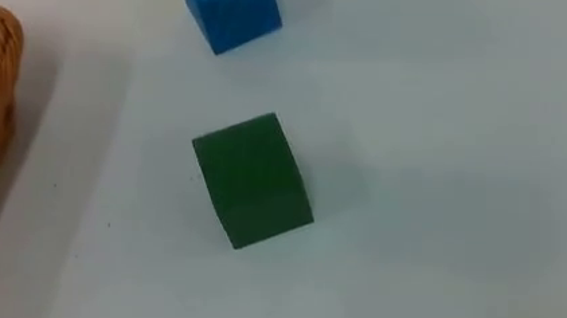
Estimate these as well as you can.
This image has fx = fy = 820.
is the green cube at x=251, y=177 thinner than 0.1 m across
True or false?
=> True
